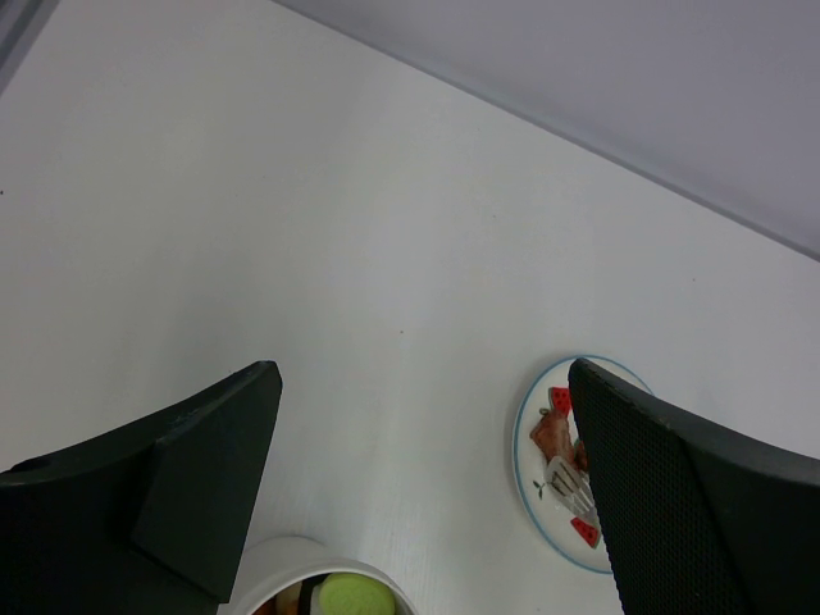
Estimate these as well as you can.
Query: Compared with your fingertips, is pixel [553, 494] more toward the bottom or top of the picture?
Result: Bottom
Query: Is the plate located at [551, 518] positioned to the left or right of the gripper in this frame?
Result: Right
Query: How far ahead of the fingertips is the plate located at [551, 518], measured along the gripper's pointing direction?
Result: Around 6.7 centimeters
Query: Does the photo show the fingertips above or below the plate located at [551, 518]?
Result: Above
